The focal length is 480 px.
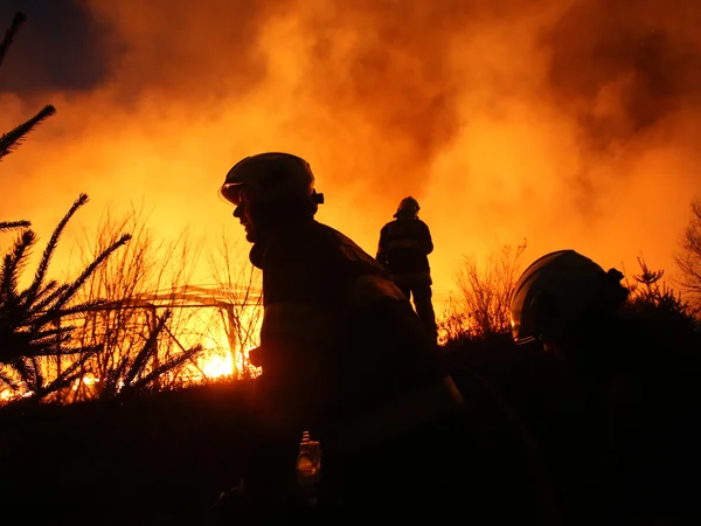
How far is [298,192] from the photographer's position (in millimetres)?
1992

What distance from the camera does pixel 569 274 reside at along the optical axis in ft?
12.3

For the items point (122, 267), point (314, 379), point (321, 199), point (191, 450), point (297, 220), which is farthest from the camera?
point (122, 267)

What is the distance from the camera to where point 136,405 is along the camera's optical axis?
415 centimetres

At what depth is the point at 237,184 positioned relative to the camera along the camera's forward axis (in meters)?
2.03

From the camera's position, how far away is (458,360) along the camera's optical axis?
22.0ft

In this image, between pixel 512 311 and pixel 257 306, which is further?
pixel 257 306

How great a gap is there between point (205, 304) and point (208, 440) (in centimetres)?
359

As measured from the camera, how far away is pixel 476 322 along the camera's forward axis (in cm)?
1066

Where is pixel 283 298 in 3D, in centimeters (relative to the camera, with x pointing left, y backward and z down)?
(22, -154, 11)

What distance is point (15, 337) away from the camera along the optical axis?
6.64ft

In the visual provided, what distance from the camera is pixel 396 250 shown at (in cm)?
751

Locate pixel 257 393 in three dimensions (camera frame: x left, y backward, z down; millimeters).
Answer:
(287, -1465, 401)

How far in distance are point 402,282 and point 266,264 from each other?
582 cm

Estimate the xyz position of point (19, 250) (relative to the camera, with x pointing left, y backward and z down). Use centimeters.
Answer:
(158, -216, -6)

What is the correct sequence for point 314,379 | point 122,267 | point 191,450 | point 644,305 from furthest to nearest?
point 644,305, point 122,267, point 191,450, point 314,379

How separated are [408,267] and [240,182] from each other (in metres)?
5.68

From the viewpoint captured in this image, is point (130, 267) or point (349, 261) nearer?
point (349, 261)

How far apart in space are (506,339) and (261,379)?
23.4ft

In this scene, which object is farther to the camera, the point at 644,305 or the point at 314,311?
the point at 644,305

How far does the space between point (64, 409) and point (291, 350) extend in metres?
3.29

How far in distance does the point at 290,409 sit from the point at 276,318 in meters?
0.28

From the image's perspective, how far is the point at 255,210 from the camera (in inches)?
78.2
